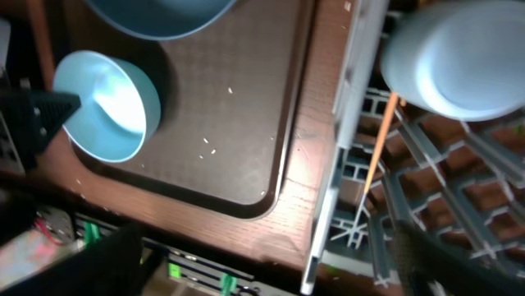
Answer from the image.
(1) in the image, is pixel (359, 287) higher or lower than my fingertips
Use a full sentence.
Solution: In the image, pixel (359, 287) appears lower than the fingertips.
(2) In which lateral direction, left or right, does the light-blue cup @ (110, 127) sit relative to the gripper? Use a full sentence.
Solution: To reach the light-blue cup @ (110, 127), the hand has to go left.
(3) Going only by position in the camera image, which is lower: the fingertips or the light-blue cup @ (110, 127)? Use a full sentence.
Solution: In the camera image, the fingertips appear lower than the light-blue cup @ (110, 127).
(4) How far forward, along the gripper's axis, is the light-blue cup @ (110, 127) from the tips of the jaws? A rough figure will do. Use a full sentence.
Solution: Only counting the approach direction, the light-blue cup @ (110, 127) is forward of the fingertip plane by 24 cm.
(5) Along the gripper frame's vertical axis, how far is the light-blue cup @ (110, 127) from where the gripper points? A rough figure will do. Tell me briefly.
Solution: You'd move 4 cm down.
